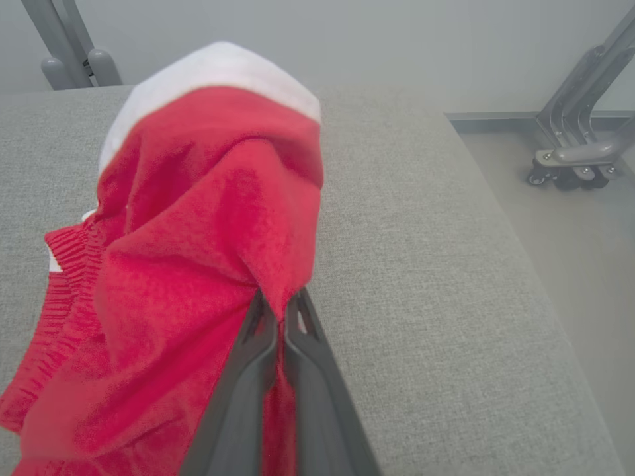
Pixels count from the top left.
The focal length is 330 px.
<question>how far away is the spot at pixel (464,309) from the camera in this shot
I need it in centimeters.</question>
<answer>20 cm</answer>
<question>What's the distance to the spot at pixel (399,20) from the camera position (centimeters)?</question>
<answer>58 cm</answer>
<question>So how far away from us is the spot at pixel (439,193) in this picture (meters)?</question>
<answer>0.26 m</answer>
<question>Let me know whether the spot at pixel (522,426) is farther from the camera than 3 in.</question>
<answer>yes</answer>
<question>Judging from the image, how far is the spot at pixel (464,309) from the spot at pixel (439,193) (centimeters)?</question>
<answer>9 cm</answer>
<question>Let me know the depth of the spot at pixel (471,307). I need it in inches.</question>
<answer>8 in</answer>
